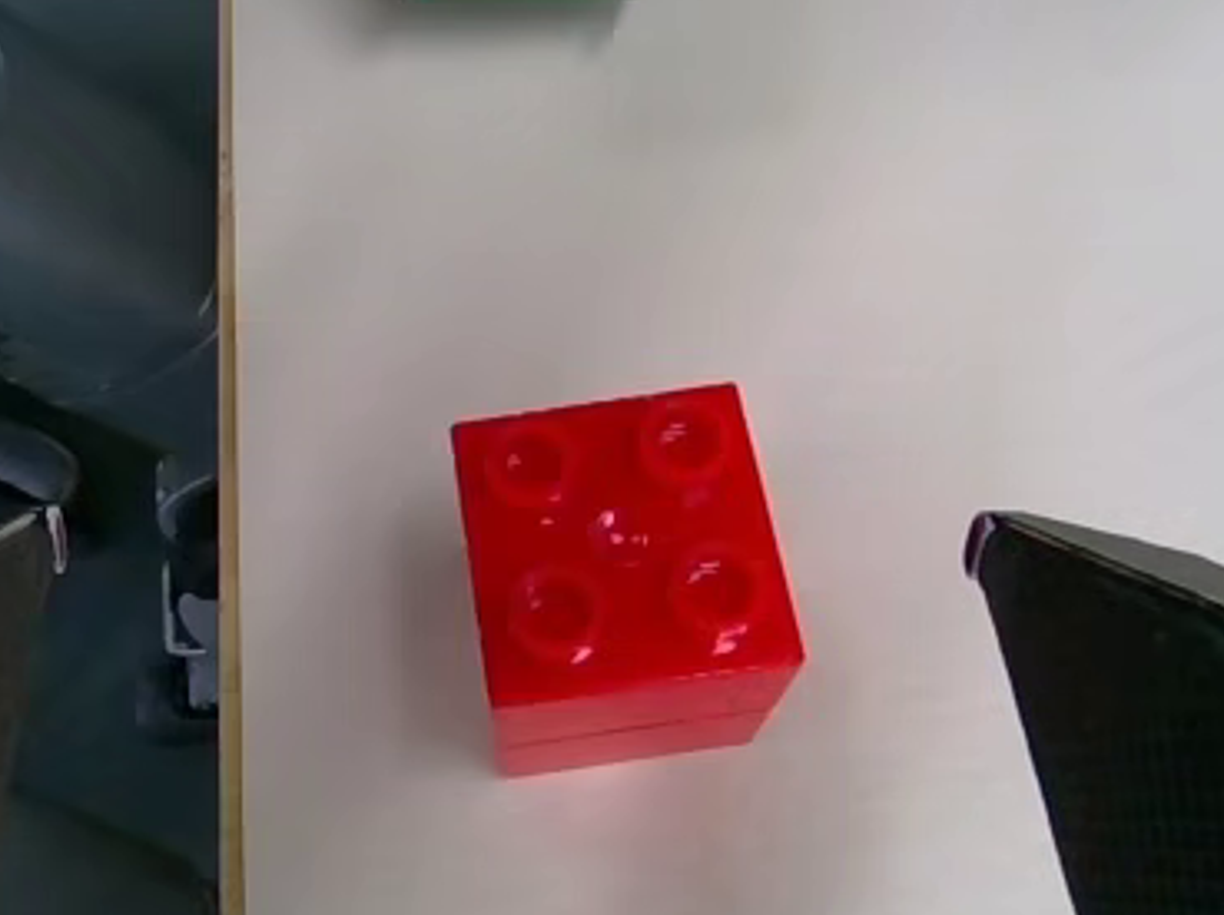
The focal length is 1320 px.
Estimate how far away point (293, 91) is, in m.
0.206
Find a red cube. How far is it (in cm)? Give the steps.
Pixel: (628, 575)
Edge pixels: (475, 601), (781, 557)
Apparent span = √((781 − 475)² + (601 − 557)²) = 309 px
True span ≈ 3.0 cm
Distance = focal length × true span ÷ apparent span = 1320 × 3.0 ÷ 309 = 12.8 cm
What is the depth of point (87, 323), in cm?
41.5
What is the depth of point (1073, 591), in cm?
8.8
